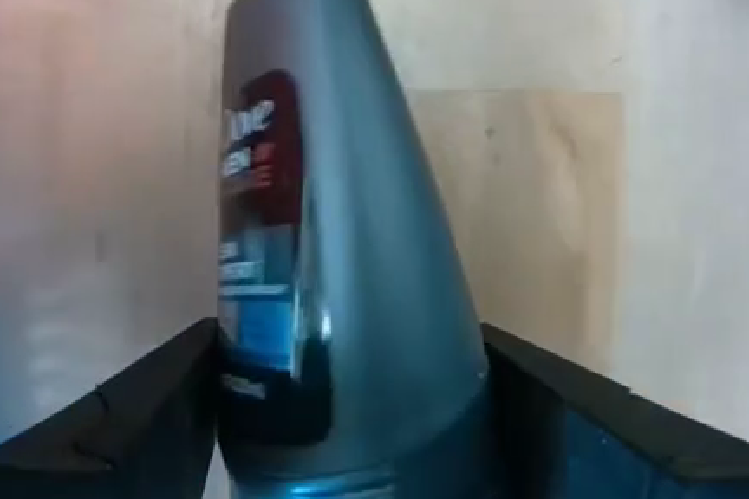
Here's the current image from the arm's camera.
Operator: I need the distance from the fingertips to the dark grey bottle located at (332, 259).
A) 38 mm
B) 17 mm
Robot: A
